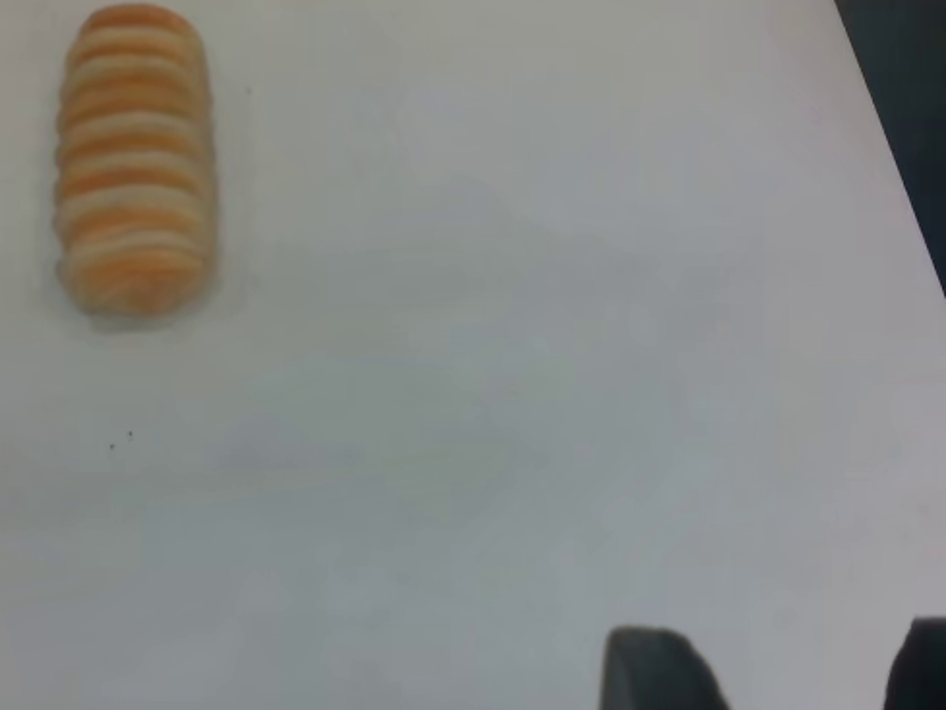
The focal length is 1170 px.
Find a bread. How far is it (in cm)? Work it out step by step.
Pixel: (136, 155)
Opposite edges: (57, 160), (213, 160)
Size in the image = 213 - 57 = 156 px
True size: about 6.3 cm
Distance = focal length * true size / size in the image = 1170 * 6.3 / 156 = 47.2 cm
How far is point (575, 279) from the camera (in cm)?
50.2
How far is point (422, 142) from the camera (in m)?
0.531
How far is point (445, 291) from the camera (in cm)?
49.7
